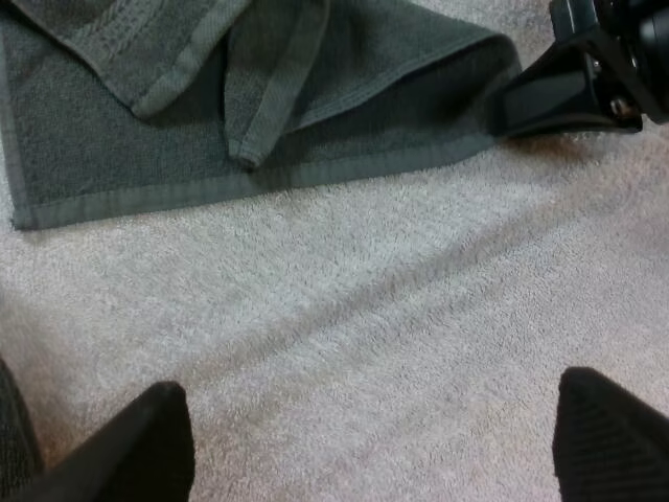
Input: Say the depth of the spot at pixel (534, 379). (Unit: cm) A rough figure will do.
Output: roughly 35cm
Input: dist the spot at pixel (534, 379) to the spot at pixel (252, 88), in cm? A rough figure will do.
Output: roughly 22cm
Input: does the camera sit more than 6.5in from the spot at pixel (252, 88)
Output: yes
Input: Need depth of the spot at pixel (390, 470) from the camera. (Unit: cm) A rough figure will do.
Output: roughly 33cm
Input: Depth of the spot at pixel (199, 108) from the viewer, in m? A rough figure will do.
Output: roughly 0.35m
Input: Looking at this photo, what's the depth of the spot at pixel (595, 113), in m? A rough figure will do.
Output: roughly 0.32m
